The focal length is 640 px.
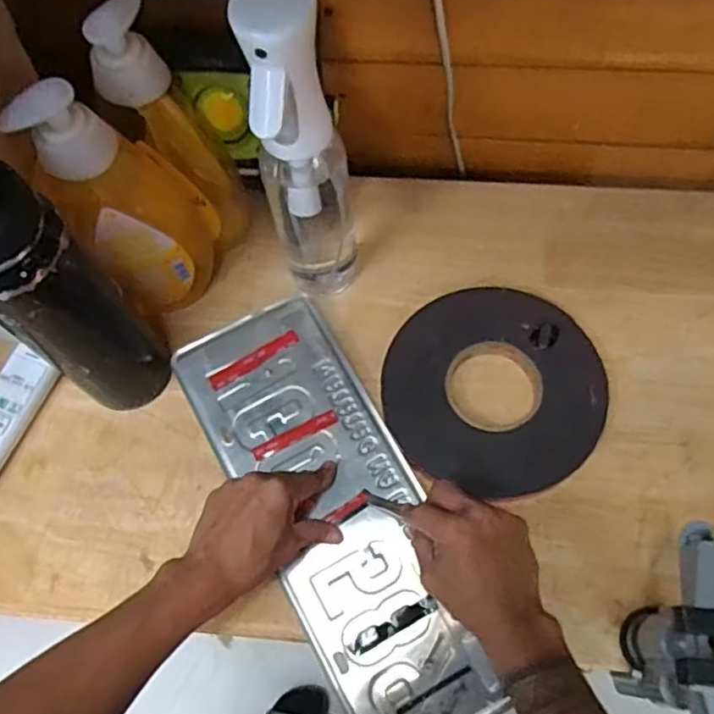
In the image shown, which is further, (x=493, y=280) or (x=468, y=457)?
(x=493, y=280)

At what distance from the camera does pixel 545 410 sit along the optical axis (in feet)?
1.804

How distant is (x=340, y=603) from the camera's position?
49.9cm

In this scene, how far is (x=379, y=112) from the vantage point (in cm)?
65.9

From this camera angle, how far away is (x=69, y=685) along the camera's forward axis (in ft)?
1.133

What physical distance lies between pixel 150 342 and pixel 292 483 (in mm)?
194

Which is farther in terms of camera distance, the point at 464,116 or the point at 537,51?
the point at 464,116

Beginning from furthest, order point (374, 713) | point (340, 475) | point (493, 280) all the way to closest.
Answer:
1. point (493, 280)
2. point (340, 475)
3. point (374, 713)

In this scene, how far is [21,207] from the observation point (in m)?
0.384

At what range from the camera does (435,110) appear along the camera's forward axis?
64.3 cm

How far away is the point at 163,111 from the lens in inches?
21.03

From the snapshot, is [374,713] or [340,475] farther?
[340,475]

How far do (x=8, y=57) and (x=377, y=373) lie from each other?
35.6 centimetres

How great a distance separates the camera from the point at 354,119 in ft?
2.212

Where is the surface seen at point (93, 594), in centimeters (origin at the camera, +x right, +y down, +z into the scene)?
(-21.4, 19.4, 51.5)

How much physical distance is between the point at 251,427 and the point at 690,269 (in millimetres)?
437

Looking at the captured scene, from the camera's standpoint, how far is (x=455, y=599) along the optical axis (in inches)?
16.65

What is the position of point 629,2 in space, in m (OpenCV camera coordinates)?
(0.224, -0.289, 0.538)

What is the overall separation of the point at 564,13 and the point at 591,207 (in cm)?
17.7

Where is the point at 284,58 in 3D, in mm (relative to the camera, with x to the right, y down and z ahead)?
(-43, -177, 398)

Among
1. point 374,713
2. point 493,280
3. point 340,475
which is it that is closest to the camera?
point 374,713

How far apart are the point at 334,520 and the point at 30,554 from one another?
255mm
